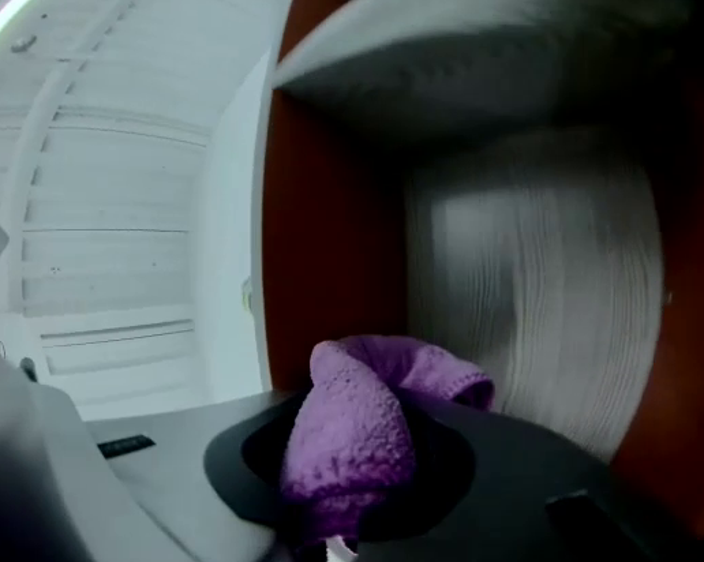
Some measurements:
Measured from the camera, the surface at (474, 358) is 0.15 m away.
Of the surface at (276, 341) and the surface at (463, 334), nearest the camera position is the surface at (276, 341).
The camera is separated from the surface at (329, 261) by 0.14 m.
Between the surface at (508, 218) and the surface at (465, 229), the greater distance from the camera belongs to the surface at (465, 229).
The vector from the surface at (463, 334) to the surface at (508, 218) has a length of 0.10 m.
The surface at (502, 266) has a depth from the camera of 0.13 m.
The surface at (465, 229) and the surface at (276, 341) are 0.16 m apart.
